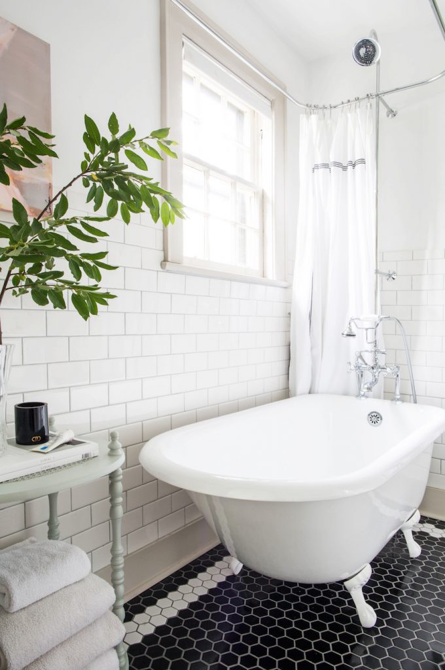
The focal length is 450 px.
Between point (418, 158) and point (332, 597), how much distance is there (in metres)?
2.54

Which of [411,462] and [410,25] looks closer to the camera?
[411,462]

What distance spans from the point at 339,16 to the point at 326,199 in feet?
3.58

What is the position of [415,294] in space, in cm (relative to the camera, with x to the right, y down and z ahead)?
(123, -26, 286)

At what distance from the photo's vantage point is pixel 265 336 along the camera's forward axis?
110 inches

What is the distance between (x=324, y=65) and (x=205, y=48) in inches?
50.7

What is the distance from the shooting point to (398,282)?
2910mm

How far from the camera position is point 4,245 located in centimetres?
141

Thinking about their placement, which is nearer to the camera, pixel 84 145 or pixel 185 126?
pixel 84 145

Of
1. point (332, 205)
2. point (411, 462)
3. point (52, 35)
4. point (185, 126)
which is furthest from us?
point (332, 205)

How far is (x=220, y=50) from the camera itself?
237 cm

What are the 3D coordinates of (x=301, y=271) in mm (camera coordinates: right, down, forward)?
(507, -410, 2869)

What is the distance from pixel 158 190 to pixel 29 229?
13.7 inches

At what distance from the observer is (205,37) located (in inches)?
88.7

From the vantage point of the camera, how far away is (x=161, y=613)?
1.73m

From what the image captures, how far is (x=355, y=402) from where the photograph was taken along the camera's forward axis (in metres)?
2.64

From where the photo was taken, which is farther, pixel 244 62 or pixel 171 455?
pixel 244 62

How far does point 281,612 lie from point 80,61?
7.33 feet

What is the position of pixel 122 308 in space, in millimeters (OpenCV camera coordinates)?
(-409, -108, 1819)

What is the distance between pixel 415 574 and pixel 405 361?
130 centimetres

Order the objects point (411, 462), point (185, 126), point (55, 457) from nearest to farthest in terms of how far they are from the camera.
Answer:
point (55, 457), point (411, 462), point (185, 126)

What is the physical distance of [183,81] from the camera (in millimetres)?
2361

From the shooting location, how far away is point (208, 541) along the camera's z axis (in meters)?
2.27
